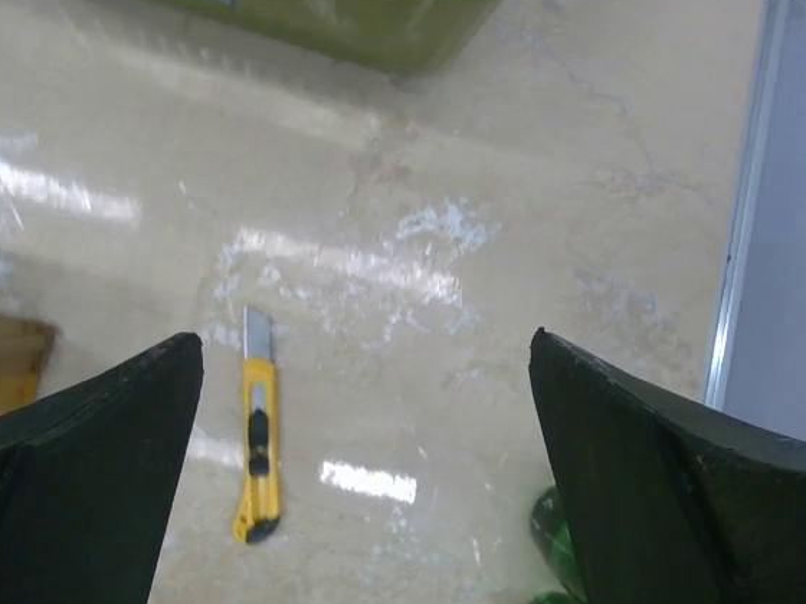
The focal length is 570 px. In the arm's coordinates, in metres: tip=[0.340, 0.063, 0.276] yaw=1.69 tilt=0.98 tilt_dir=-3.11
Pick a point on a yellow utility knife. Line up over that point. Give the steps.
Yellow utility knife: at (261, 499)
Spot straight below the gripper: (323, 335)
Gap right in the image ≈ -0.043 m
Gap up in the image ≈ -0.114 m
Image right, in the arm's axes = (cos(yaw), sin(yaw)) = (cos(1.69), sin(1.69)) = (-0.119, 0.993)
Image up, in the arm's axes = (-sin(yaw), cos(yaw)) = (-0.993, -0.119)
Move = gap right * image right + gap up * image up = -0.043 * (-0.119, 0.993) + (-0.114) * (-0.993, -0.119) = (0.118, -0.029) m
New position = tip + move = (0.340, 0.063) + (0.118, -0.029) = (0.458, 0.034) m
Length of the move = sqrt(0.118^2 + (-0.029)^2) = 0.122 m
Lined up before the move (within 0.02 m)? 0.122 >= 0.02, so no
